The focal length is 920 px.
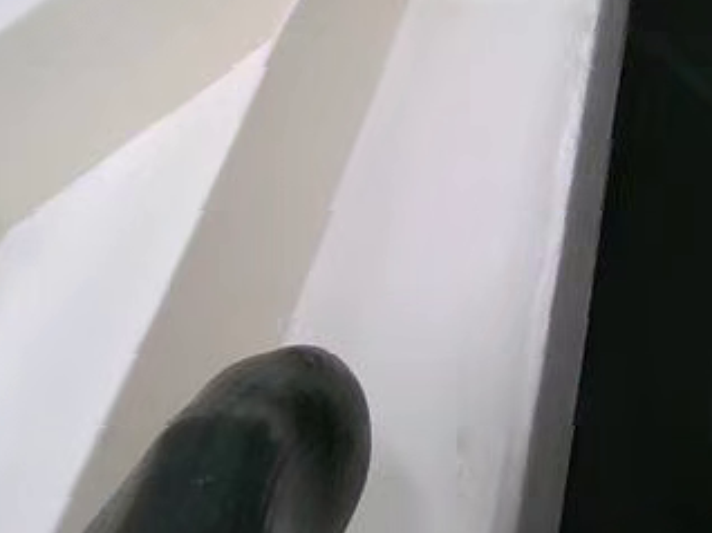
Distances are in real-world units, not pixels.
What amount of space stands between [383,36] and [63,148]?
70mm

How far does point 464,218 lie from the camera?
0.17 meters

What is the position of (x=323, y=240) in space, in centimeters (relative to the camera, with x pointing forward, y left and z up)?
(17.2, 0.6, 0.5)

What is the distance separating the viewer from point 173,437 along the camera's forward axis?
0.07 metres

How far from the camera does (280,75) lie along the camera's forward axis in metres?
0.17

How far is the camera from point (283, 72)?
166mm

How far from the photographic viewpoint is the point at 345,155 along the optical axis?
18.3cm

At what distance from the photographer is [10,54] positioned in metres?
0.19

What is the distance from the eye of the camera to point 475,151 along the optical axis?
0.581 feet

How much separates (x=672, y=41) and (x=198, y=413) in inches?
6.41

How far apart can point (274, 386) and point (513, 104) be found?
0.12 metres

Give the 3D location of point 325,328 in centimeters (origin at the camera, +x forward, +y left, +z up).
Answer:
(15.8, 0.5, -1.1)

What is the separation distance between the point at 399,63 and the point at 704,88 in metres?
0.07

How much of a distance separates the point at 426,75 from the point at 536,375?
0.330 feet

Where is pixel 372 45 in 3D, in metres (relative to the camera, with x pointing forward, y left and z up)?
(0.195, -0.004, 0.046)

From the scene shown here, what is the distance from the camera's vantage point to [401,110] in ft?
0.62

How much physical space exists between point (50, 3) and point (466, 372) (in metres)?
0.12

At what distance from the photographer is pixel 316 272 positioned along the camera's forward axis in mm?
167
